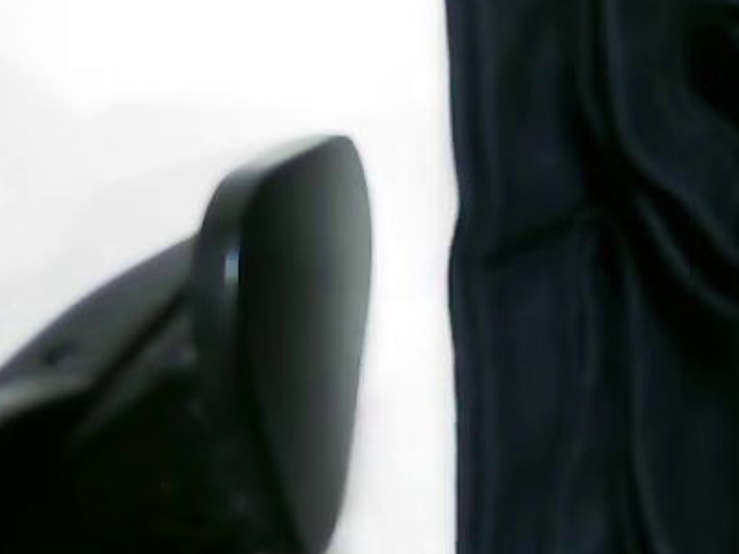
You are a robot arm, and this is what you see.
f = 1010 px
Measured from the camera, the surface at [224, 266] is 9.0 centimetres away.
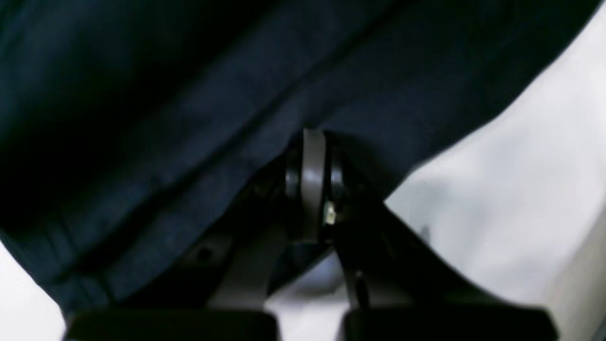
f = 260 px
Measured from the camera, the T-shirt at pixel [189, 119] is 11.5 centimetres away.
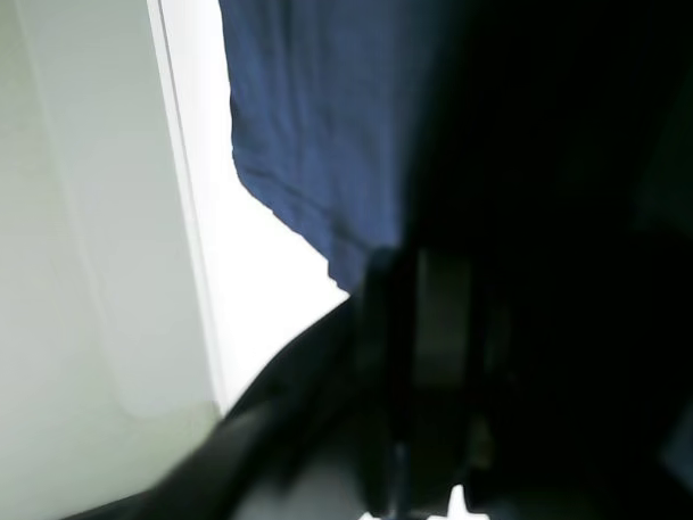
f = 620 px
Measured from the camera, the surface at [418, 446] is 9.5 centimetres away.
